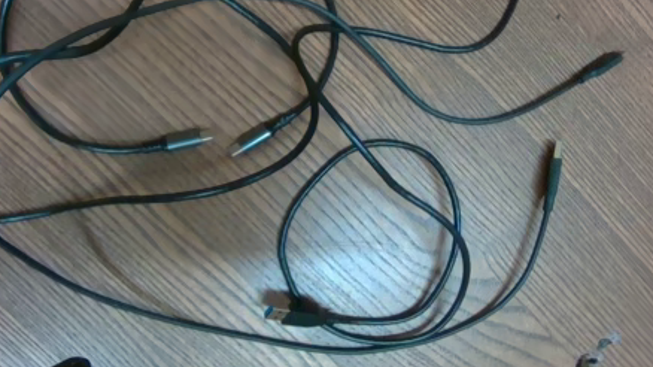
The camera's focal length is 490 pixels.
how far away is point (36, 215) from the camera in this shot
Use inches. 11.7 inches.
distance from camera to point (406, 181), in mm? 332 millimeters.
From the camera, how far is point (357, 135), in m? 0.327 meters.
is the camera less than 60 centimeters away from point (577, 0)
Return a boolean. True
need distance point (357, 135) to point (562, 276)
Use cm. 18.6 centimeters.
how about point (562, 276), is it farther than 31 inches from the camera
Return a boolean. False
